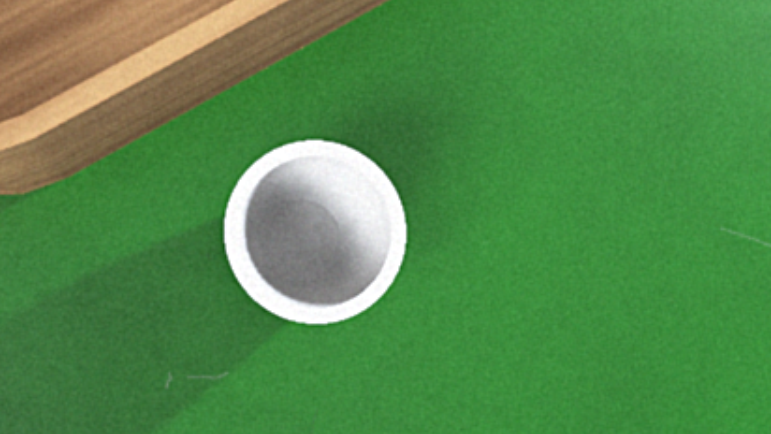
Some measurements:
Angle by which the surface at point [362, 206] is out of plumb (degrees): 13 degrees
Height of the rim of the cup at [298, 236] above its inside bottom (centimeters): 4.3cm
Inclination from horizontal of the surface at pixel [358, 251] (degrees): 74 degrees
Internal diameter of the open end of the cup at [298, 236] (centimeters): 4.8cm
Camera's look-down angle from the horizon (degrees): 78 degrees
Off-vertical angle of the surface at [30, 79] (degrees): 90 degrees
